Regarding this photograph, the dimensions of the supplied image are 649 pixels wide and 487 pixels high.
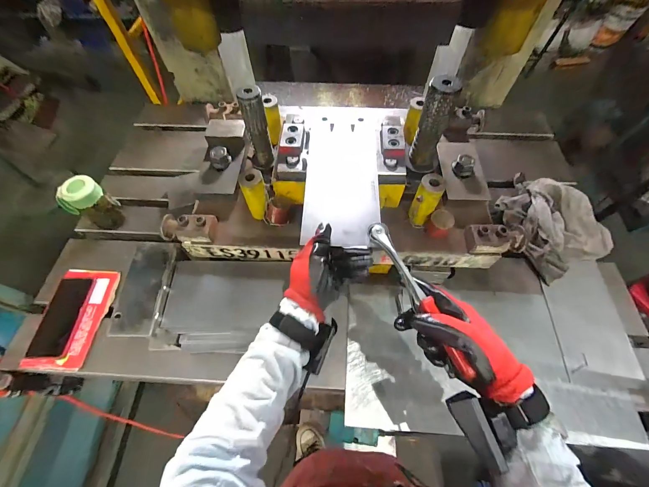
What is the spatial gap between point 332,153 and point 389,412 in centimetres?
47.0

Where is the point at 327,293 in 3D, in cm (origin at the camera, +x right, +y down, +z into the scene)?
(0.4, 6.9, 39.7)

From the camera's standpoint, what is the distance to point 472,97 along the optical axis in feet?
2.91

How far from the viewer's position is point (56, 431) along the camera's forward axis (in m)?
0.95

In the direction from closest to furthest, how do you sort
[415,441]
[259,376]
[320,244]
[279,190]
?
[259,376] < [320,244] < [279,190] < [415,441]

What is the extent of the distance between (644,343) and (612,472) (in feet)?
2.91

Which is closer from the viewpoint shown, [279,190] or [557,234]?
[279,190]

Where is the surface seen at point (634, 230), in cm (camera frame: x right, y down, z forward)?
(212.9, -9.1, 198.6)

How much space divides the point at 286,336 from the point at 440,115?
1.296 feet

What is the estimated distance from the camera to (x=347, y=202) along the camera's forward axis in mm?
462

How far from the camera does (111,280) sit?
62.9 cm

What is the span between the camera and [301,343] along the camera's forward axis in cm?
37.2

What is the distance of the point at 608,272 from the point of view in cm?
63.4

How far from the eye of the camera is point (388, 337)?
576 millimetres

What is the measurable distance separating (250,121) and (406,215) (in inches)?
12.72

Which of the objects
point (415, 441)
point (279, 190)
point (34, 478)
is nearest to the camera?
point (279, 190)

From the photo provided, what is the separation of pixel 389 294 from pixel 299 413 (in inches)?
35.29

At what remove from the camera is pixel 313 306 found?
14.58 inches

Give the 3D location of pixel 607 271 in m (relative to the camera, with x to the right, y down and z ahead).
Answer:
(0.622, 0.062, 0.635)

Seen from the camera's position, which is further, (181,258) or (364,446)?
(364,446)

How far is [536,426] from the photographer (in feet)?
0.95

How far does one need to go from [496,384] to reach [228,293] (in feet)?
1.39
